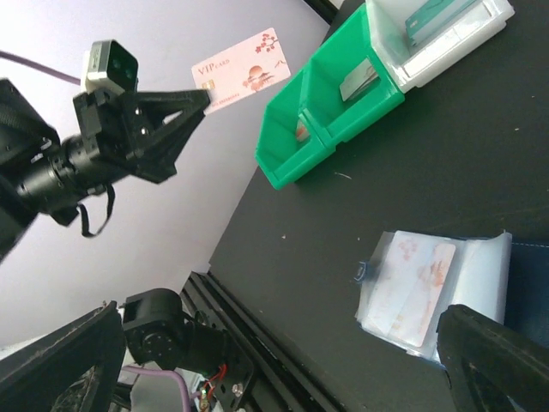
quick check: the flat translucent pale-blue plastic sleeve at 480,267 or the surface at 453,372 closer to cam? Tell me briefly. Answer: The surface at 453,372 is closer to the camera.
What's the distance from my viewpoint to the surface at 33,326? (Unit: m) Tell me briefly. Answer: 0.655 meters or so.
What's the spatial distance between the surface at 453,372 and the flat translucent pale-blue plastic sleeve at 480,267? (Unit: m) Tell me briefly. Answer: Estimated: 0.175 meters.
Tell me the distance from the camera to the surface at 479,308. (Unit: m) Tell me briefly. Answer: About 0.218 meters.
